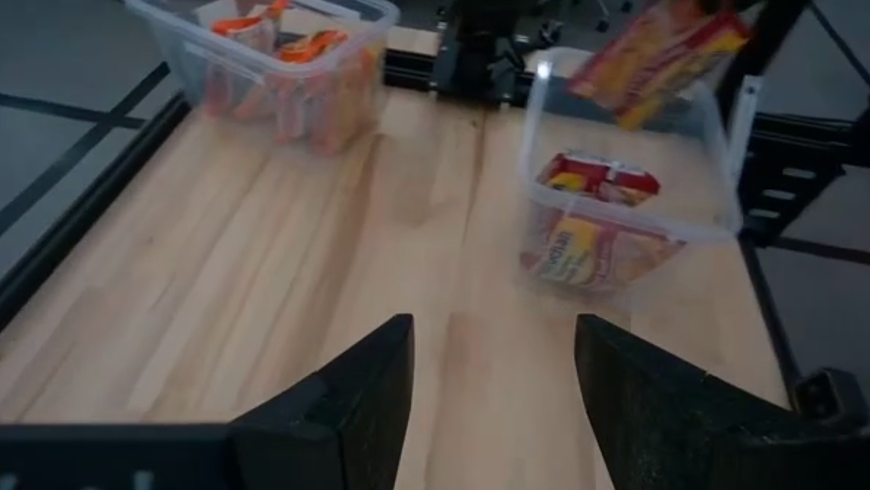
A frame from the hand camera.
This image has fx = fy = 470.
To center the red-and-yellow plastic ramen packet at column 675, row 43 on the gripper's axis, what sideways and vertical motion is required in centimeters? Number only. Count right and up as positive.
[+18.9, +9.5]
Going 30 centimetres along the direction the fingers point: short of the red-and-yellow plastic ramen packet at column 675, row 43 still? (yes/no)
Yes
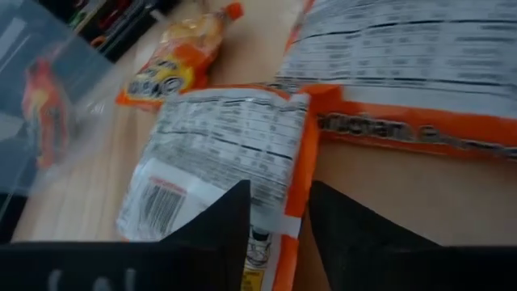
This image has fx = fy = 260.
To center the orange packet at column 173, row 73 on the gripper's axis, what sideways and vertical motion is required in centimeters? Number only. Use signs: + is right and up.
[-8.2, +4.0]
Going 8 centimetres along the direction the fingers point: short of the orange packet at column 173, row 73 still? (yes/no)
Yes
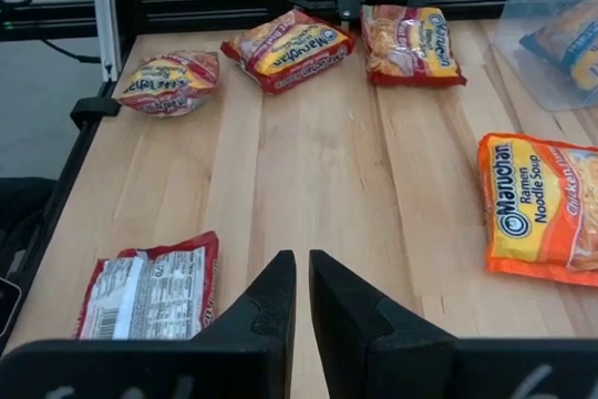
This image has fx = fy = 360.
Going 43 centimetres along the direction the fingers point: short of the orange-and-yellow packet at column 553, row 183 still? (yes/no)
No
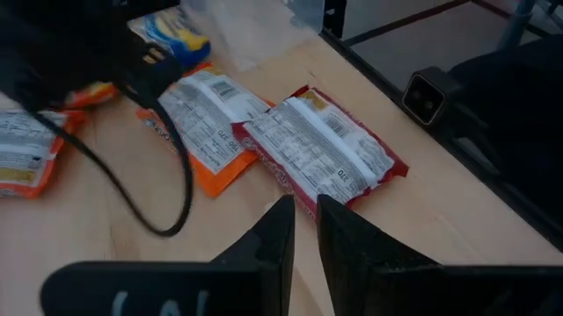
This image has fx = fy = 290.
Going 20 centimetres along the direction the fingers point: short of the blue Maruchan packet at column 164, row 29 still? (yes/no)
Yes
